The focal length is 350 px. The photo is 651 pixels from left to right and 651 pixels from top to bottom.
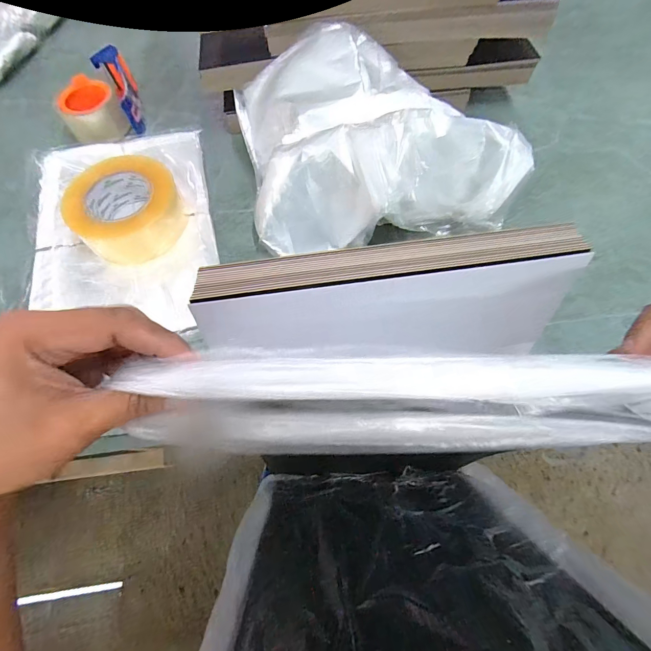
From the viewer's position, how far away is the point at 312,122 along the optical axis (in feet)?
1.306

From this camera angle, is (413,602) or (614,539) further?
(614,539)

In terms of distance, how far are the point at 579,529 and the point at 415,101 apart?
4.313 feet

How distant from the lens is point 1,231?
0.488 m

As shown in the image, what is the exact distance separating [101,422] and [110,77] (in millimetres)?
682

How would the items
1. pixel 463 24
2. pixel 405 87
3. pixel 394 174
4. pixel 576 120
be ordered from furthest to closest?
1. pixel 576 120
2. pixel 463 24
3. pixel 405 87
4. pixel 394 174

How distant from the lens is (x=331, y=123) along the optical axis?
1.303ft

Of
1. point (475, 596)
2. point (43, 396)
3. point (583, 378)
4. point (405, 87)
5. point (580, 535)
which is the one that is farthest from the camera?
point (580, 535)

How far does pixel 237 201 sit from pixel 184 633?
488mm

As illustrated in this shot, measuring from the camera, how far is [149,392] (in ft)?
0.501

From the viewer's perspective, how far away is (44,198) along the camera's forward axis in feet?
1.555

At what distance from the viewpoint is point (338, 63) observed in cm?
39.4

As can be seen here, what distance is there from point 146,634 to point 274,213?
1.372ft

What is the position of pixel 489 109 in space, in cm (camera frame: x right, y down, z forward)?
(27.3, -35.9, 57.6)

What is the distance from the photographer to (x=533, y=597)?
239mm

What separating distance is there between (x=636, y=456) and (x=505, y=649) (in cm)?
127.6

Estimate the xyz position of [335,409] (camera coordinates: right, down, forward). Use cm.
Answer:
(0.5, 4.0, 16.3)

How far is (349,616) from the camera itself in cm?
24.5

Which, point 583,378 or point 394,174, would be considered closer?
point 583,378

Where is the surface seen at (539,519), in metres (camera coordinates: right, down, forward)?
(0.196, 0.177, 0.316)

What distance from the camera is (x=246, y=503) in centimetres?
41.3

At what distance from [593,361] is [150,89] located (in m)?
0.766

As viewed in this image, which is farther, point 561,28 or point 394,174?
point 561,28
